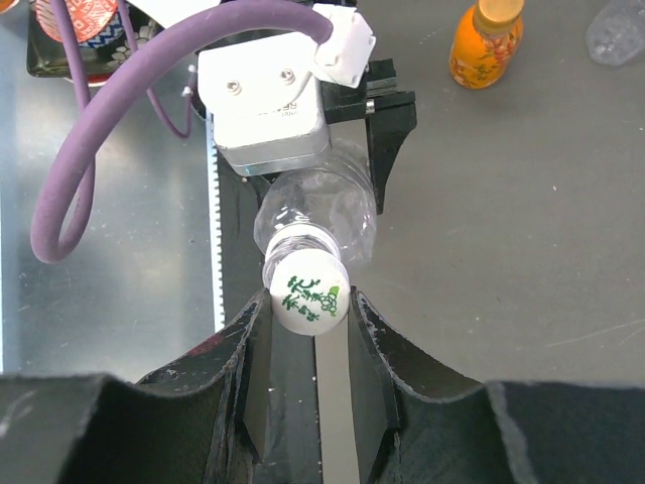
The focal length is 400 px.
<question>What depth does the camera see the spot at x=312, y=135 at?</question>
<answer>13.7 centimeters</answer>
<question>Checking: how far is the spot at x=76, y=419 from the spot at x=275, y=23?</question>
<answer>10.4 centimeters</answer>
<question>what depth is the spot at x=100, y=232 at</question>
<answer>54.7 centimeters</answer>
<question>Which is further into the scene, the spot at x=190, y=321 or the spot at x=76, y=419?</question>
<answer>The spot at x=190, y=321</answer>
